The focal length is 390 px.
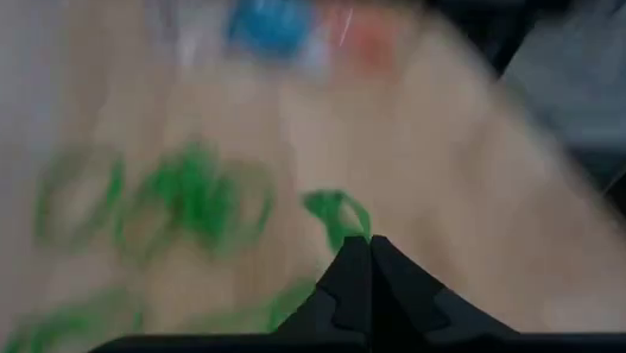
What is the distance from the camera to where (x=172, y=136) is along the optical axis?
286mm

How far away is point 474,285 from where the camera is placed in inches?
8.93

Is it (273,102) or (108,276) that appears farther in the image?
(273,102)

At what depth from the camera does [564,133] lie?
1.72 m

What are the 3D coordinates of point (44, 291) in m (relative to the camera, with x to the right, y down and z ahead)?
(-0.127, 0.055, 0.188)

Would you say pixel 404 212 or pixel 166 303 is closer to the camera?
pixel 166 303

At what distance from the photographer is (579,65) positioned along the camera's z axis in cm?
230.1

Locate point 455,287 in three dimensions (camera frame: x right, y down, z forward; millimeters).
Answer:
(86, 66, 224)

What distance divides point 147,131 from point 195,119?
3.6cm

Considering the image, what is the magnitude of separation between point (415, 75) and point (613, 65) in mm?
2808

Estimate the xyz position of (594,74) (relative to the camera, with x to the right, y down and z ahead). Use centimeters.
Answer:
(174.4, -63.4, 226.9)

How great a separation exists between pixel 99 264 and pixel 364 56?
342 millimetres

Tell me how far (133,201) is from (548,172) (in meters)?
0.33

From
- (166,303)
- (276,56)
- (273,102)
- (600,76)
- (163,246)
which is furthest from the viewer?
(600,76)

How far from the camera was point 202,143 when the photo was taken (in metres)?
0.28

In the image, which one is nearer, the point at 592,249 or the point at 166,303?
the point at 166,303

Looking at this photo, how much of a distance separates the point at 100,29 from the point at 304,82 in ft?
0.67

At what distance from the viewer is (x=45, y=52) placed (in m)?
0.34

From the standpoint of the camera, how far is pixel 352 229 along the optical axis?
0.24 meters

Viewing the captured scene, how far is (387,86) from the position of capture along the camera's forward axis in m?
0.40

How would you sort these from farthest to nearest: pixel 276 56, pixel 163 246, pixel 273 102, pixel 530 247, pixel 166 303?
pixel 276 56 > pixel 273 102 > pixel 530 247 > pixel 163 246 > pixel 166 303

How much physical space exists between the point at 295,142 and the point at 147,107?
11.7cm

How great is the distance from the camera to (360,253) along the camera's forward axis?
0.09 meters
